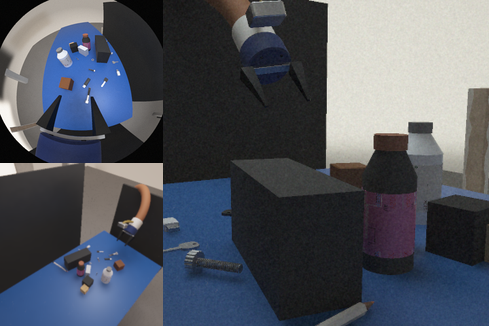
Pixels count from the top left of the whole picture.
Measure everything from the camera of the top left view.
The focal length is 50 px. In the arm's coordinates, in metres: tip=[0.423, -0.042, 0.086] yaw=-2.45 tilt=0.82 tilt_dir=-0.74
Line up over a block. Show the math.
Block: at (66, 83)
Spot straight below the gripper: (83, 96)
Gap right in the image ≈ -0.068 m
Gap up in the image ≈ 0.053 m
Image right, in the arm's axes = (cos(yaw), sin(yaw)) = (cos(-2.45), sin(-2.45)) = (-0.770, -0.638)
Image up, in the arm's axes = (-sin(yaw), cos(yaw)) = (0.638, -0.770)
Move = gap right * image right + gap up * image up = -0.068 * (-0.770, -0.638) + 0.053 * (0.638, -0.770) = (0.086, 0.003) m
Target = tip + move = (0.423, -0.042) + (0.086, 0.003) = (0.509, -0.039) m
Distance to move = sqrt(0.086^2 + 0.003^2) = 0.086 m
Lined up already (within 0.02 m)? 0.086 >= 0.02, so no
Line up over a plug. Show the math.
Plug: at (86, 82)
Spot straight below the gripper: (83, 96)
Gap right in the image ≈ 0.014 m
Gap up in the image ≈ 0.066 m
Image right, in the arm's axes = (cos(yaw), sin(yaw)) = (cos(-2.45), sin(-2.45)) = (-0.770, -0.638)
Image up, in the arm's axes = (-sin(yaw), cos(yaw)) = (0.638, -0.770)
Move = gap right * image right + gap up * image up = 0.014 * (-0.770, -0.638) + 0.066 * (0.638, -0.770) = (0.031, -0.060) m
Target = tip + move = (0.423, -0.042) + (0.031, -0.060) = (0.454, -0.102) m
Distance to move = sqrt(0.031^2 + (-0.060)^2) = 0.068 m
Lined up already (within 0.02 m)? 0.068 >= 0.02, so no
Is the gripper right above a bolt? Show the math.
Bolt: at (88, 96)
Spot straight below the gripper: (83, 96)
Gap right in the image ≈ 0.022 m
Gap up in the image ≈ 0.001 m
Image right, in the arm's axes = (cos(yaw), sin(yaw)) = (cos(-2.45), sin(-2.45)) = (-0.770, -0.638)
Image up, in the arm's axes = (-sin(yaw), cos(yaw)) = (0.638, -0.770)
Move = gap right * image right + gap up * image up = 0.022 * (-0.770, -0.638) + 0.001 * (0.638, -0.770) = (-0.016, -0.015) m
Target = tip + move = (0.423, -0.042) + (-0.016, -0.015) = (0.407, -0.057) m
Distance to move = sqrt((-0.016)^2 + (-0.015)^2) = 0.022 m
Lined up (within 0.02 m)? 0.022 >= 0.02, so no
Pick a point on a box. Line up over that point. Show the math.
Box: at (83, 50)
Spot straight below the gripper: (83, 96)
Gap right in the image ≈ 0.003 m
Gap up in the image ≈ 0.243 m
Image right, in the arm's axes = (cos(yaw), sin(yaw)) = (cos(-2.45), sin(-2.45)) = (-0.770, -0.638)
Image up, in the arm's axes = (-sin(yaw), cos(yaw)) = (0.638, -0.770)
Move = gap right * image right + gap up * image up = 0.003 * (-0.770, -0.638) + 0.243 * (0.638, -0.770) = (0.153, -0.189) m
Target = tip + move = (0.423, -0.042) + (0.153, -0.189) = (0.576, -0.231) m
Distance to move = sqrt(0.153^2 + (-0.189)^2) = 0.243 m
Lined up already (within 0.02 m)? 0.243 >= 0.02, so no
